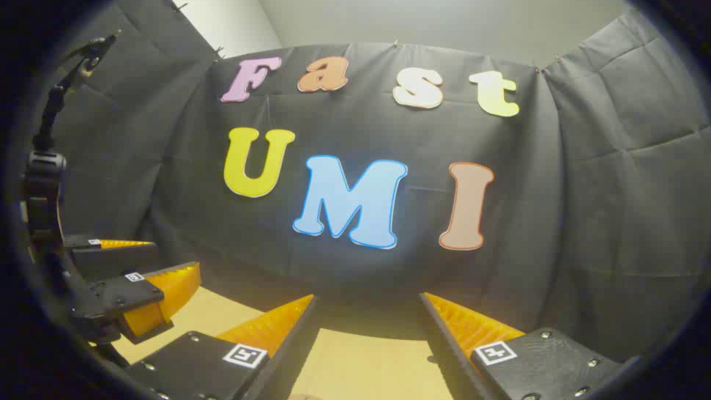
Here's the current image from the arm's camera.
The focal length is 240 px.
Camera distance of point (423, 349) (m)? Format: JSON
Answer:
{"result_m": 0.545}
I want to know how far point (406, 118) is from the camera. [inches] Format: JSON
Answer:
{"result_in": 31.2}
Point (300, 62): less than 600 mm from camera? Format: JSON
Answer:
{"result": false}
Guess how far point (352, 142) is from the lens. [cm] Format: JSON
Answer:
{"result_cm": 79.1}
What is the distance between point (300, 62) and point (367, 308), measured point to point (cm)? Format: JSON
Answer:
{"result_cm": 119.8}
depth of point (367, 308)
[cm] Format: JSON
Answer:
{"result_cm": 64.8}
